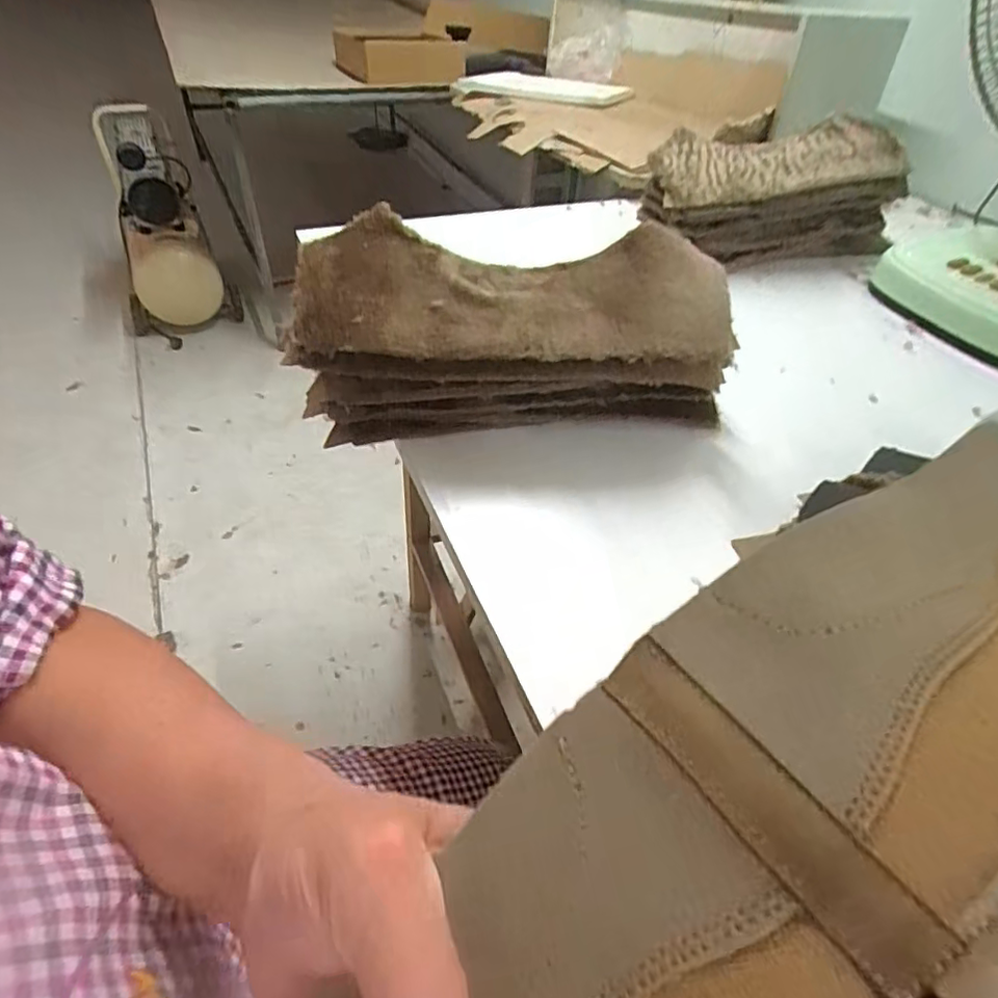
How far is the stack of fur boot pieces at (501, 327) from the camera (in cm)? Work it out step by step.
Edge pixels: (286, 333), (730, 307)
Actual size ~ 38.1 cm
Size in pixels = sqrt((730 - 286)**2 + (333 - 307)**2) = 445 px
Focal length ~ 610 px
Distance from the camera = focal length * actual size / size in pixels = 610 * 38.1 / 445 = 52.2 cm
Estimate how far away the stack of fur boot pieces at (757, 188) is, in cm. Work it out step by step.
Edge pixels: (641, 200), (907, 179)
Actual size ~ 36.3 cm
Size in pixels = sqrt((907 - 641)**2 + (200 - 179)**2) = 267 px
Distance from the camera = focal length * actual size / size in pixels = 610 * 36.3 / 267 = 82.9 cm
